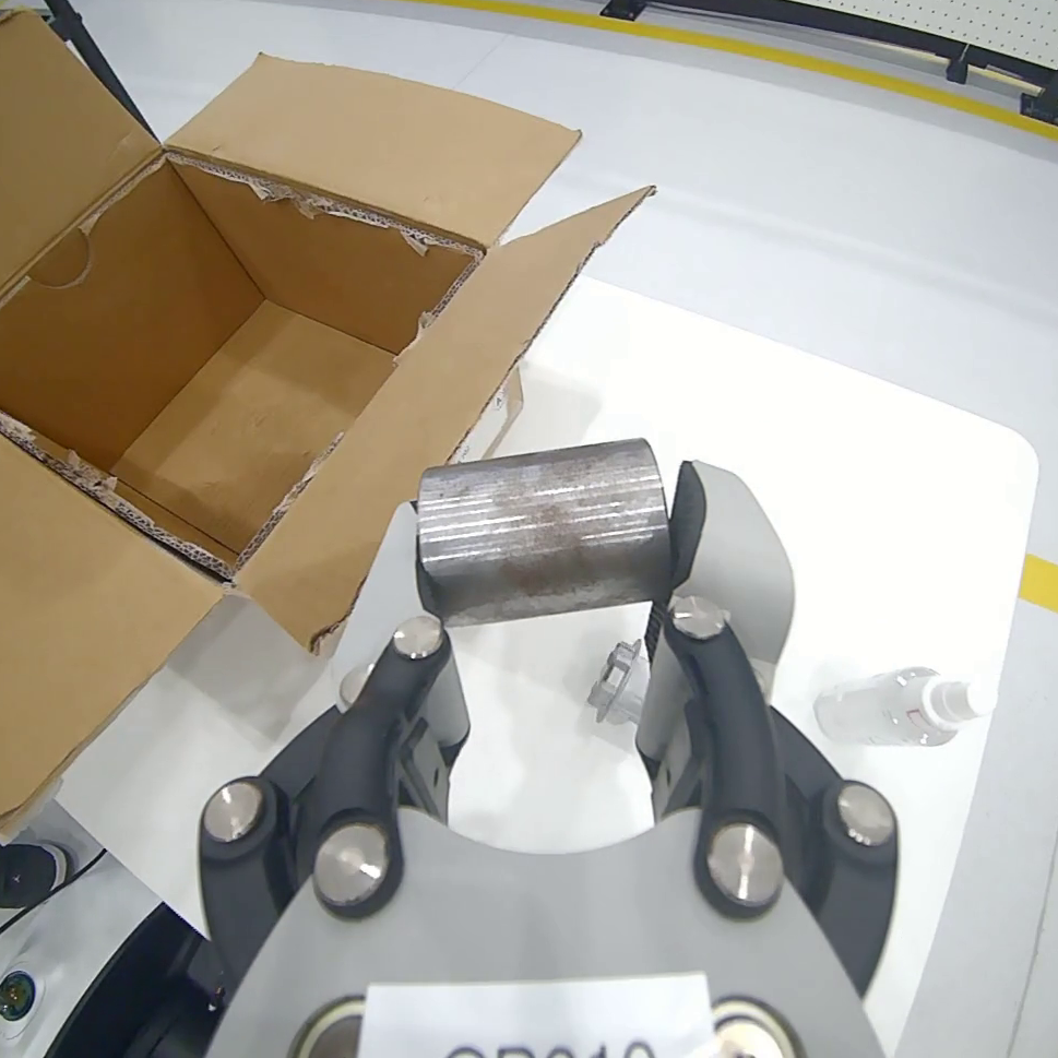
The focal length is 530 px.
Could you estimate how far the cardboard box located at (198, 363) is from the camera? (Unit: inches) 19.0in.
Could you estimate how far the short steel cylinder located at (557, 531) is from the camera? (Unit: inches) 4.0in.
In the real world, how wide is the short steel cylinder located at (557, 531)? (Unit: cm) 3.3cm.
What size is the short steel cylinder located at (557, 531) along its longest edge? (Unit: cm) 4.8cm.
